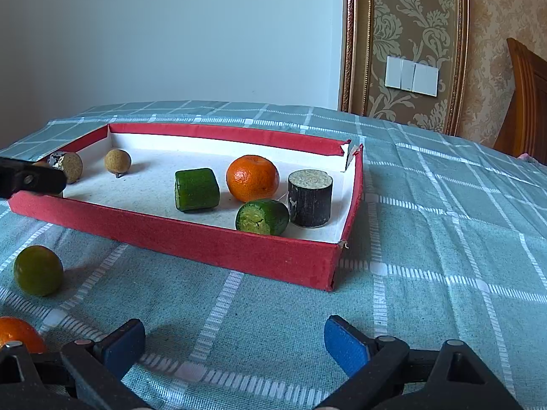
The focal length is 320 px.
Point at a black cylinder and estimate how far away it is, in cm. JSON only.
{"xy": [310, 198], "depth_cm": 22.1}
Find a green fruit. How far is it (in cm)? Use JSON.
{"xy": [37, 271], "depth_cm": 16.6}
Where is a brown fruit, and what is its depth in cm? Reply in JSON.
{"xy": [117, 161], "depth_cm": 30.3}
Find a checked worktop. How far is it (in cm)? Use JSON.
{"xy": [427, 262], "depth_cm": 20.3}
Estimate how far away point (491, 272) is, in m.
0.191
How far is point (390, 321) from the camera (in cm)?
16.3
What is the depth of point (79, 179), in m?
0.318
